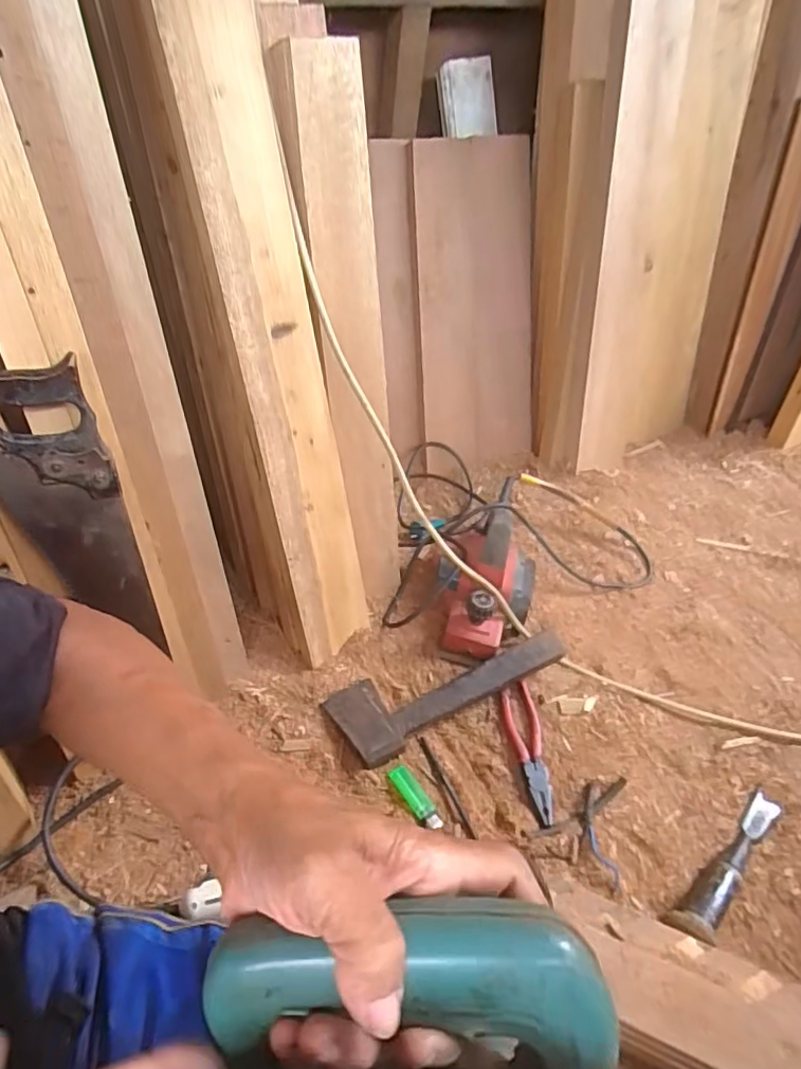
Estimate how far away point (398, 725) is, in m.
0.784
